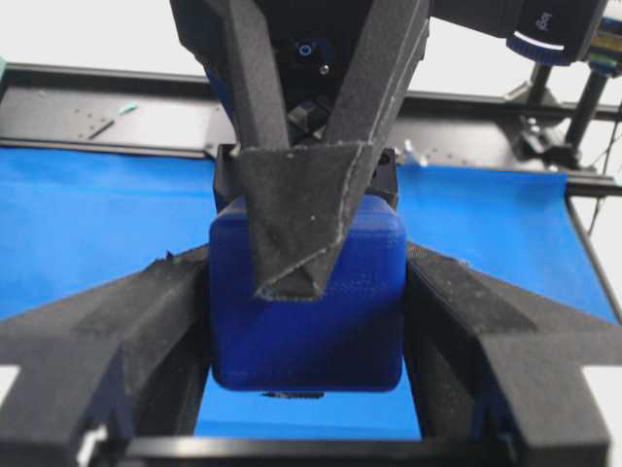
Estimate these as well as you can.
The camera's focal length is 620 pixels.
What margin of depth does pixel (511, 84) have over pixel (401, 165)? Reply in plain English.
The camera's distance to pixel (511, 84) is greater than its distance to pixel (401, 165) by 19.3 centimetres.
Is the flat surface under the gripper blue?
Yes, bright blue.
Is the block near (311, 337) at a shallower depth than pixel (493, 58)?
Yes.
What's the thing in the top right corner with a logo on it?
It's a black Logitech camera, with "logi" printed on it.
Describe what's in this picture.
A black gripper is up close around a dark blue block, over a bright blue work surface with black rails and some small parts behind it.
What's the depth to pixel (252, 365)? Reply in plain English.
In camera coordinates, pixel (252, 365) has a depth of 14.6 centimetres.
